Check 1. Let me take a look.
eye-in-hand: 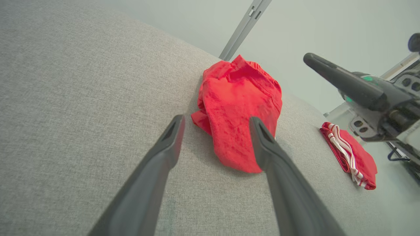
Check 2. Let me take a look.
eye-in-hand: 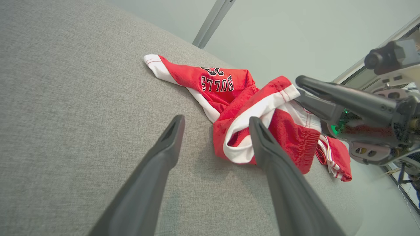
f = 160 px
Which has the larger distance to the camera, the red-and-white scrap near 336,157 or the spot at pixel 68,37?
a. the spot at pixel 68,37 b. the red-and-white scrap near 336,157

b. the red-and-white scrap near 336,157

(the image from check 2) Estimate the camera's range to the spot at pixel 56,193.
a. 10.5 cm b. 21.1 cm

a. 10.5 cm

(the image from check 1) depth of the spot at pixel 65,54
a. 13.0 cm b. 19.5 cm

b. 19.5 cm

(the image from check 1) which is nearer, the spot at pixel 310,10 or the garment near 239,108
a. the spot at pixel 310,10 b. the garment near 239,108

b. the garment near 239,108

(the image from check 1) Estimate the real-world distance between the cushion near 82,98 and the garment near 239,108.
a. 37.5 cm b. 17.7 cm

b. 17.7 cm

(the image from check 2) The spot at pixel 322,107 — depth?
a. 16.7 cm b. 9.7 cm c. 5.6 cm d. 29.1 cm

a. 16.7 cm

